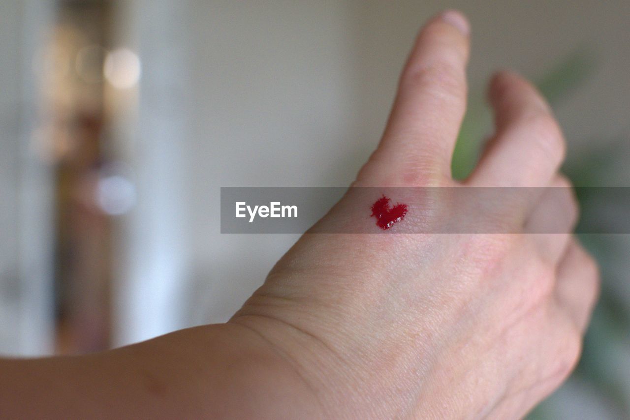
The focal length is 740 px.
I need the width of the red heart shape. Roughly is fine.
Somewhere near 11 millimetres.
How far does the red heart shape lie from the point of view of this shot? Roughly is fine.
I'd estimate 233 millimetres.
